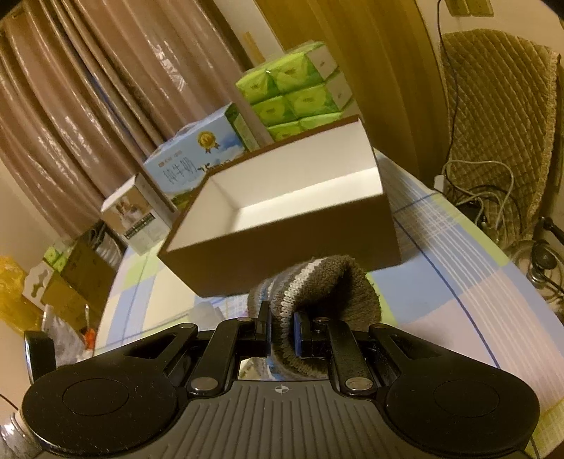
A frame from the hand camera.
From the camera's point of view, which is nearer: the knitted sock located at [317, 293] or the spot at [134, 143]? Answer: The knitted sock located at [317, 293].
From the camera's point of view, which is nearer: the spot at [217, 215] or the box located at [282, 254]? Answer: The box located at [282, 254].
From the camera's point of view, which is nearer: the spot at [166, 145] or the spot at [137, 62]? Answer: The spot at [166, 145].
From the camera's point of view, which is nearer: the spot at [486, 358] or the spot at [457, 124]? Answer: The spot at [486, 358].
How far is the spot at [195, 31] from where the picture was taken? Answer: 102.4 centimeters.
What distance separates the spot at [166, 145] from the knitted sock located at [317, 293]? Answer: 67.9 centimeters.
